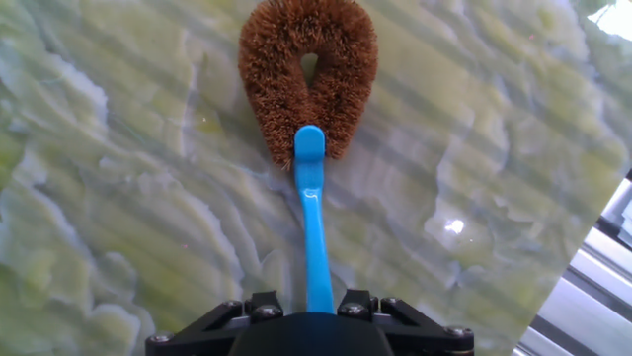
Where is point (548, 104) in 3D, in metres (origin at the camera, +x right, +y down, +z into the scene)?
(0.153, -0.046, 0.300)

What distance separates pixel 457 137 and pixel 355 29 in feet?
0.348

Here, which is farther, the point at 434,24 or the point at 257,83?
the point at 434,24

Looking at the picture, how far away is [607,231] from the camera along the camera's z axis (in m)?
0.302

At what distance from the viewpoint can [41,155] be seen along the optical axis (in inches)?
11.34

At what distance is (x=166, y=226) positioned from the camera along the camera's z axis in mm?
291

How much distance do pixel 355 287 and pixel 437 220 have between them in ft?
0.231

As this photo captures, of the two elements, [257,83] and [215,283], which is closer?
[257,83]

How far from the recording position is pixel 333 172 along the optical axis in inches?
11.60

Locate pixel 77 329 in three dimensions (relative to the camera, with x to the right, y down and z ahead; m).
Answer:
(-0.156, 0.100, 0.289)

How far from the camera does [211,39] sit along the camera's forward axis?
29.2cm

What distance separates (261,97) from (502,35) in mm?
168

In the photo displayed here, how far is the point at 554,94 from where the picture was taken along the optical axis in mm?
300

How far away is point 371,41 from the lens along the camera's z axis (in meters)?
0.250

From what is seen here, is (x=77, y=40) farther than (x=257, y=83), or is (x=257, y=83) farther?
(x=77, y=40)

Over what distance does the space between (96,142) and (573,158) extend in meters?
0.314

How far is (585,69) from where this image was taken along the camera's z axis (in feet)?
0.986

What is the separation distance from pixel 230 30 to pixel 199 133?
0.070 m

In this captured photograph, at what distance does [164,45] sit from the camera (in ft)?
0.953

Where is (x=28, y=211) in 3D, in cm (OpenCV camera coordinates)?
(-18.7, 2.4, 28.8)

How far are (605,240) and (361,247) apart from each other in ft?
0.542
